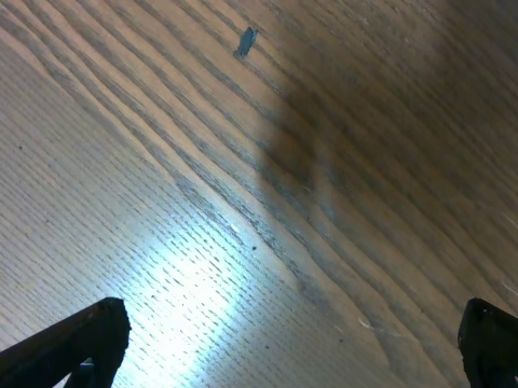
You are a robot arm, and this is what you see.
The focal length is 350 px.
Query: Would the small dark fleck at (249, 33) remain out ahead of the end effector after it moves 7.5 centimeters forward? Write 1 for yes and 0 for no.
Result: 1
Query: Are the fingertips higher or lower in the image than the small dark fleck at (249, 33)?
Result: lower
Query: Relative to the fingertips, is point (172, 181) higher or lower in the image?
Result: higher
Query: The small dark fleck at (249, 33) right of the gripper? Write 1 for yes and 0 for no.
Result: 0
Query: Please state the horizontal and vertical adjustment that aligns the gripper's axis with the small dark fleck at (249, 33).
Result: left 1.7 centimeters and up 6.8 centimeters
